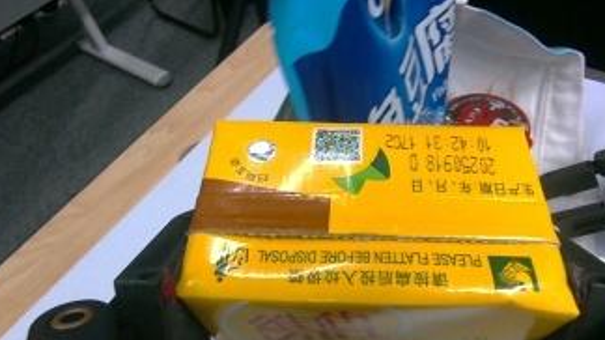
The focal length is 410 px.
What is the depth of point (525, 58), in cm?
30.2
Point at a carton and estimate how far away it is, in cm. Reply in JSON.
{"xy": [372, 284], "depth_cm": 6.6}
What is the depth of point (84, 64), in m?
1.589
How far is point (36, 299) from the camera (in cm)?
34.9
